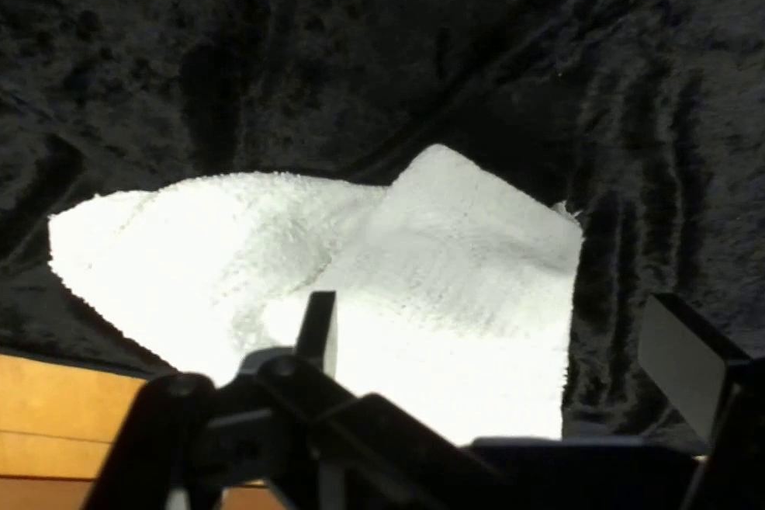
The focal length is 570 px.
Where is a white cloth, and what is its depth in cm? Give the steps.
Position in the image: (197, 260)
Opposite edges: (82, 203), (569, 324)
Size in the image = √((569 − 82)² + (324 − 203)²) = 502 px
True size ≈ 19.1 cm
Distance = focal length × true size / size in the image = 570 × 19.1 / 502 = 21.7 cm
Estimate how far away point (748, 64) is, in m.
0.21
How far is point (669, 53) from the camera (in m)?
0.21
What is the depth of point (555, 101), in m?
0.22
